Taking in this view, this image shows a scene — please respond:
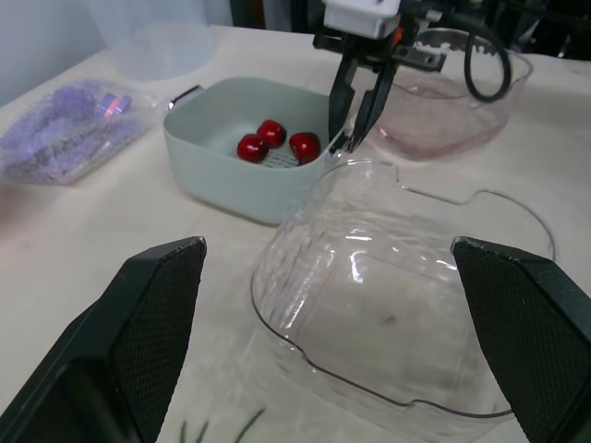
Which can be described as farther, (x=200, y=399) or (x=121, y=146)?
(x=121, y=146)

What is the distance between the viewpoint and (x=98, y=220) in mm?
344

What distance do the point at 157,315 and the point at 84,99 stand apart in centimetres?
45.0

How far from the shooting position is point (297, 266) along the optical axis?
0.937 ft

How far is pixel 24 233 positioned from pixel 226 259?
0.204 metres

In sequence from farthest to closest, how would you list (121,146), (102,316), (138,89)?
(138,89)
(121,146)
(102,316)

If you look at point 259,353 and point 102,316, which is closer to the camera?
point 102,316

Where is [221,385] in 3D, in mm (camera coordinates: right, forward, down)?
(-47, 227, 101)

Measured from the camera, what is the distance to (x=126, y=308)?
61mm

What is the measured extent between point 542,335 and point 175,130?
0.348 meters

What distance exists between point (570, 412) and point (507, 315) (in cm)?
2.0

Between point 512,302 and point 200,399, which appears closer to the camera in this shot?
point 512,302

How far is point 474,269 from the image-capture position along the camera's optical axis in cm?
9.0

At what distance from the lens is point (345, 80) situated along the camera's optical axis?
0.282m

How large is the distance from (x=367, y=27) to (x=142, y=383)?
22.6 cm

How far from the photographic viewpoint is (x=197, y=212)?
342 mm

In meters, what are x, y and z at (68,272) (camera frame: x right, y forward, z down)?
(-0.189, 0.301, 0.041)

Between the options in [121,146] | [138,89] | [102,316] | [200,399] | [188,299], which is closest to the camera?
[102,316]

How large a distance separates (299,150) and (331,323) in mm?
188

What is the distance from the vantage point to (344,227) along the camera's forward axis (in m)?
0.311

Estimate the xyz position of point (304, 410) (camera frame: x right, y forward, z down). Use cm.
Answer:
(0.5, 21.4, 11.0)

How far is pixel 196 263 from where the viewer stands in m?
0.094

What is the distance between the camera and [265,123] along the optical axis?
40.3cm
